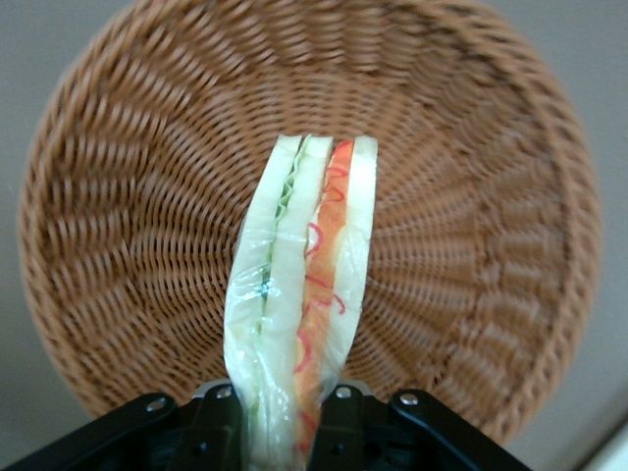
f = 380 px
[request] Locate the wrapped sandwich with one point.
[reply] (299,294)
